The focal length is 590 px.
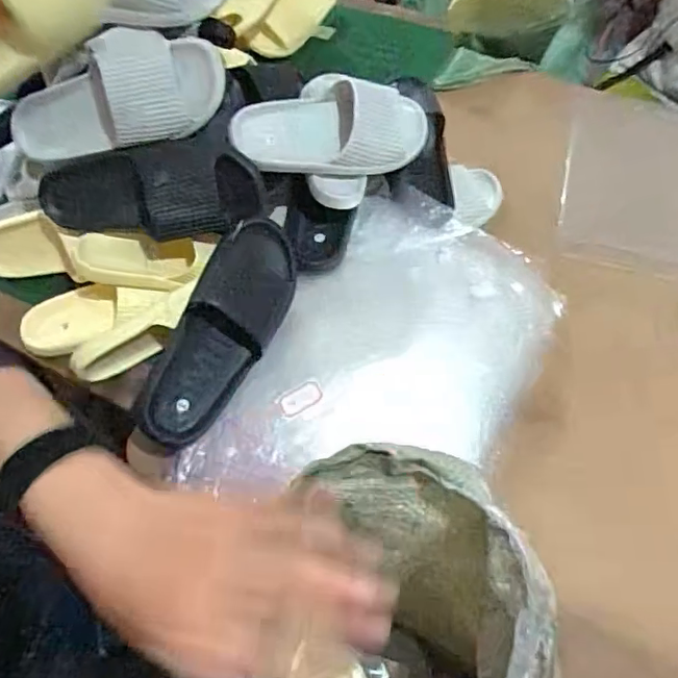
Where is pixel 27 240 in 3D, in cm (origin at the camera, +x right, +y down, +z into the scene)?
(-43.1, -13.7, 80.6)

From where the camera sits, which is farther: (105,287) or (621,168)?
(621,168)

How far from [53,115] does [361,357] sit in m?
0.492

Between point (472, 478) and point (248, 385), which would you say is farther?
point (248, 385)

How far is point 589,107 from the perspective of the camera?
101.3 cm

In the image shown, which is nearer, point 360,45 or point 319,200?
point 319,200

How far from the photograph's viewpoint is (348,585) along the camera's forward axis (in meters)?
0.277

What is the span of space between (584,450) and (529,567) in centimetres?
44.7

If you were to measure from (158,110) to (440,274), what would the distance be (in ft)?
1.347

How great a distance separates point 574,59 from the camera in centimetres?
126.8

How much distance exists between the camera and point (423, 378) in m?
0.720

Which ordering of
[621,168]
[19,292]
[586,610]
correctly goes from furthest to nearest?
[621,168]
[19,292]
[586,610]

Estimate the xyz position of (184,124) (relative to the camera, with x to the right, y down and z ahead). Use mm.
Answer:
(-187, -261, 709)

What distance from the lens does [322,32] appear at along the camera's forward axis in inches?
43.00

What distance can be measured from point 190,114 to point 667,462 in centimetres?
71.6

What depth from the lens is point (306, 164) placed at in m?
0.750

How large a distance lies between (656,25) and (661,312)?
697mm

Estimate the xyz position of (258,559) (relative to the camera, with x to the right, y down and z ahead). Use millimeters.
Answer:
(-39, 107, 289)

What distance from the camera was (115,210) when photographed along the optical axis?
0.751 m

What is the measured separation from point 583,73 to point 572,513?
995 millimetres

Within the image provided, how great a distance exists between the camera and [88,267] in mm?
748

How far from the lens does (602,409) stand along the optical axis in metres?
0.761

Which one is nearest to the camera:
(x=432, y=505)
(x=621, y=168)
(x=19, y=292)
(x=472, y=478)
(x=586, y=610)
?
(x=472, y=478)
